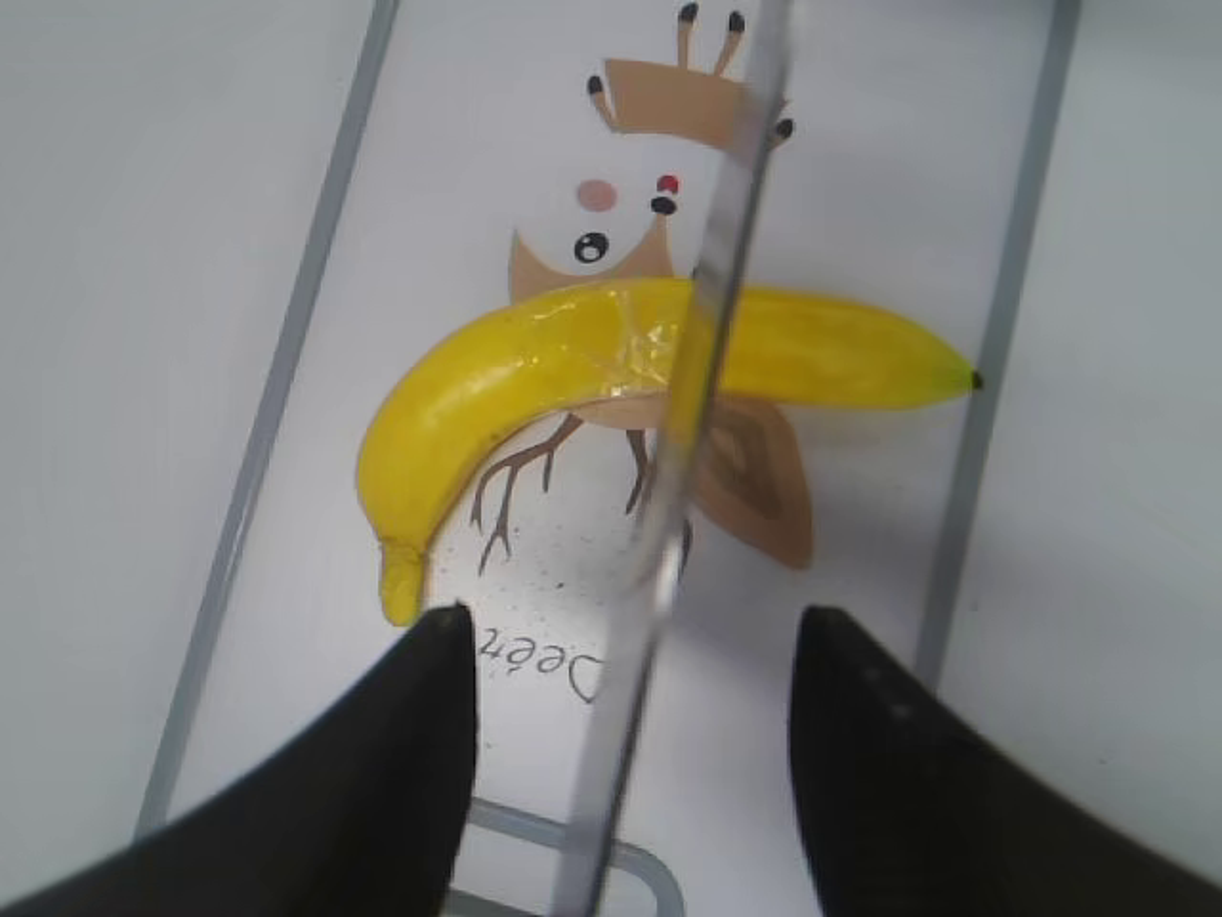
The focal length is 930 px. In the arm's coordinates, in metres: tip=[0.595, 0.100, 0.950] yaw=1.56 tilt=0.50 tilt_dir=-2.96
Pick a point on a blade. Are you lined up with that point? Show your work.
Blade: pixel (638, 625)
Spot straight below the gripper: (683, 610)
Error right in the picture ≈ -0.013 m
Error up in the picture ≈ -0.005 m
Picture right, in the arm's axes = (cos(yaw), sin(yaw)) = (cos(1.56), sin(1.56)) = (0.011, 1.000)
Picture up, in the arm's axes = (-sin(yaw), cos(yaw)) = (-1.000, 0.011)
Move = error right × picture right + error up × picture up = -0.013 × (0.011, 1.000) + (-0.005) × (-1.000, 0.011) = (0.005, -0.013) m
New position = tip + move = (0.595, 0.100) + (0.005, -0.013) = (0.600, 0.087) m
Distance to move = √(0.005² + (-0.013)²) = 0.014 m
Lined up (within 0.02 m)? 0.014 < 0.02, so yes
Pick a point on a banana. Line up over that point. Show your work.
Banana: pixel (579, 344)
Spot straight below the gripper: (683, 610)
Error right in the picture ≈ -0.027 m
Error up in the picture ≈ 0.075 m
Picture right, in the arm's axes = (cos(yaw), sin(yaw)) = (cos(1.56), sin(1.56)) = (0.011, 1.000)
Picture up, in the arm's axes = (-sin(yaw), cos(yaw)) = (-1.000, 0.011)
Move = error right × picture right + error up × picture up = -0.027 × (0.011, 1.000) + 0.075 × (-1.000, 0.011) = (-0.075, -0.026) m
New position = tip + move = (0.595, 0.100) + (-0.075, -0.026) = (0.520, 0.074) m
Distance to move = √((-0.075)² + (-0.026)²) = 0.079 m
Lined up to begin with (within 0.02 m)? 0.079 ≥ 0.02, so no
